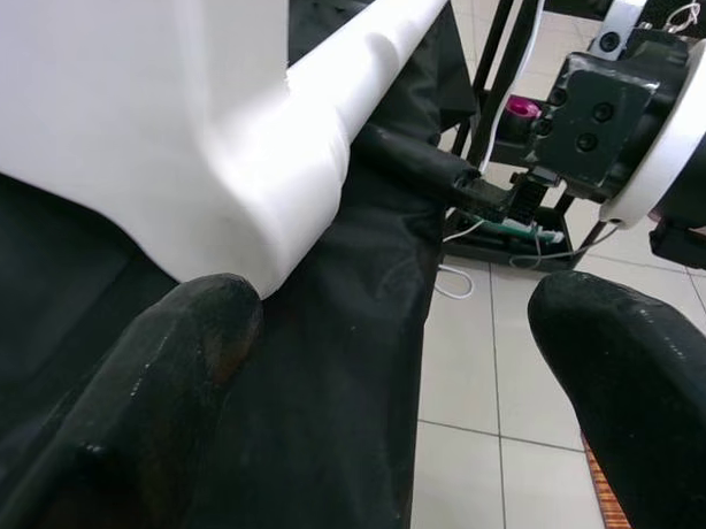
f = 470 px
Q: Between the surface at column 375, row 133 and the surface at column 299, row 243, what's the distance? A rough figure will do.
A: 10 centimeters
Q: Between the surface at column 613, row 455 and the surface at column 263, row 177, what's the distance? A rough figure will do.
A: 10 centimeters
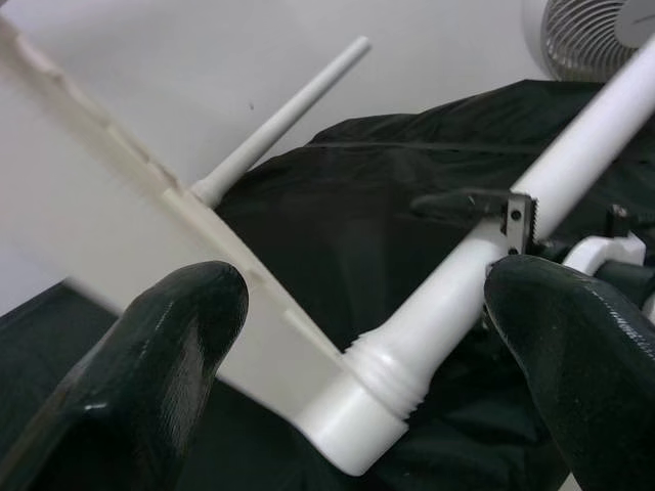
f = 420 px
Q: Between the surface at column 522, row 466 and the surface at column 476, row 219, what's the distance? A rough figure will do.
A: 13 centimeters
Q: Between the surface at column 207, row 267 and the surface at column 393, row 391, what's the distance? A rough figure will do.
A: 18 centimeters
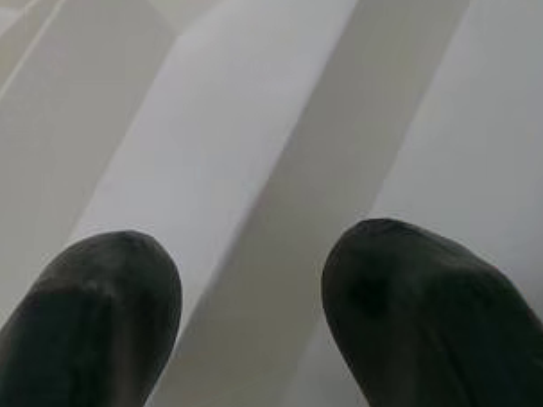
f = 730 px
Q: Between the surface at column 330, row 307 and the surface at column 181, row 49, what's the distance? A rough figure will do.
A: 10 centimeters
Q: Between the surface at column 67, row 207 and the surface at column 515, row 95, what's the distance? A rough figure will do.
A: 10 centimeters
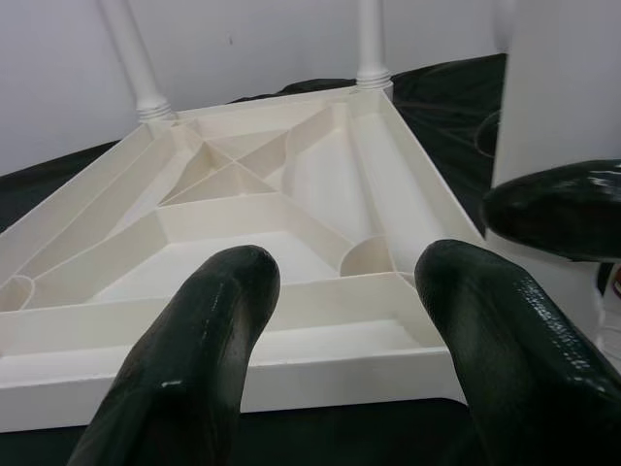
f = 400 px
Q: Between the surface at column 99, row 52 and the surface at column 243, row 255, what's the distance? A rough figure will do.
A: 59 centimeters
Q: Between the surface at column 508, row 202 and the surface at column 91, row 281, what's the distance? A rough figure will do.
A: 25 centimeters
